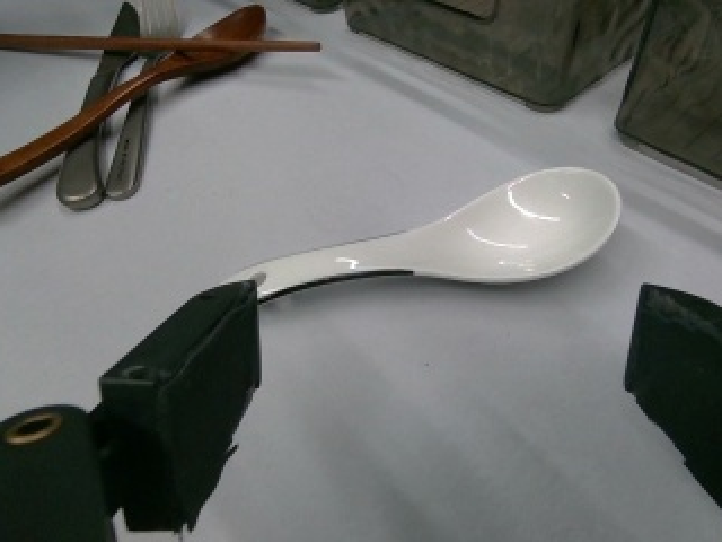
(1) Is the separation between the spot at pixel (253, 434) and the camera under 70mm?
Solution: no
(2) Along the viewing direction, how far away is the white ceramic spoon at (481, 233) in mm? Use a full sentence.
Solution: The estimated depth of the white ceramic spoon at (481, 233) from the camera is 157mm.
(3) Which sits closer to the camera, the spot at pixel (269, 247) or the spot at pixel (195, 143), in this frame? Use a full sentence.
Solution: Between the spot at pixel (269, 247) and the spot at pixel (195, 143), the one that comes first in depth is the spot at pixel (269, 247).
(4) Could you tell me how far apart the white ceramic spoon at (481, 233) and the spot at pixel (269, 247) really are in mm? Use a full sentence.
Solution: As the crow flies, the white ceramic spoon at (481, 233) to the spot at pixel (269, 247) is 77mm.
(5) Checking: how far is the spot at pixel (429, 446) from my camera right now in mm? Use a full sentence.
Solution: The spot at pixel (429, 446) lies at roughly 126mm from the camera.
